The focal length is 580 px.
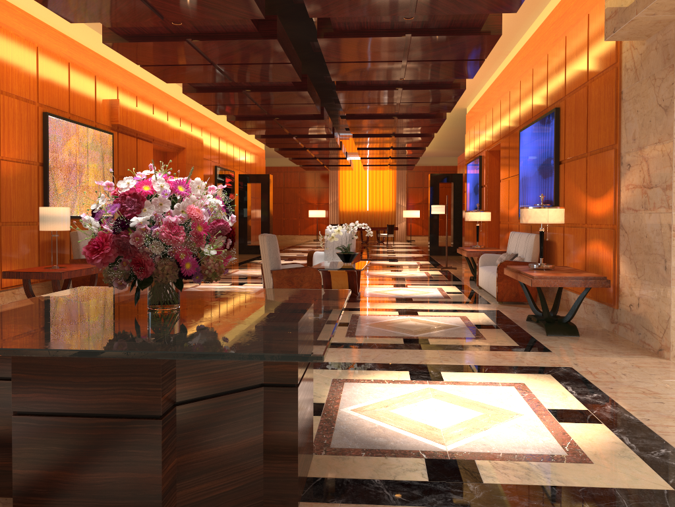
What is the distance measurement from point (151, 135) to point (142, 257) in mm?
9626

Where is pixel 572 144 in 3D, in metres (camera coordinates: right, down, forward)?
(2.84, -1.03, 7.05)

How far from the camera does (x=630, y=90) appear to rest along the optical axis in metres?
5.52

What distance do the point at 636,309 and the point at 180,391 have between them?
4.67 m

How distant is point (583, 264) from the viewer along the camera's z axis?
6663mm

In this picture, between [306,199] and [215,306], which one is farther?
[306,199]

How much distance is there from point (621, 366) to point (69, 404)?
13.4 feet

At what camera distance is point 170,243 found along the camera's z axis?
2.34 m

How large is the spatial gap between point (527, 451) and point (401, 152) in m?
16.7

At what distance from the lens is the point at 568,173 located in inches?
283

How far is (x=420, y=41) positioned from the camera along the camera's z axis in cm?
707

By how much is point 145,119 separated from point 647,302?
29.9ft

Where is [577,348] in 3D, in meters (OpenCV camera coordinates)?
(2.12, 1.05, 5.16)

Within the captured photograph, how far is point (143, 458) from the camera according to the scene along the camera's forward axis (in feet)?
6.37

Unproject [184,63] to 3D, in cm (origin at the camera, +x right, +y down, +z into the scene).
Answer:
(-212, -230, 807)

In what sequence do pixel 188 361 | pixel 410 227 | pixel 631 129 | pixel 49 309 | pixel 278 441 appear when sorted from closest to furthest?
pixel 188 361, pixel 278 441, pixel 49 309, pixel 631 129, pixel 410 227

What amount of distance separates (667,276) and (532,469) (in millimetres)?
2868

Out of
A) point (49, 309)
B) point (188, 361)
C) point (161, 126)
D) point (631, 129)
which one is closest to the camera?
point (188, 361)

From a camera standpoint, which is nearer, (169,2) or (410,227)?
(169,2)

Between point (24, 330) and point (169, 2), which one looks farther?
point (169, 2)

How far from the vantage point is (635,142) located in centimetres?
540

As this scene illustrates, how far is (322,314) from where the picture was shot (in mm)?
2466

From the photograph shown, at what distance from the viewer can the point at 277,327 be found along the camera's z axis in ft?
7.11
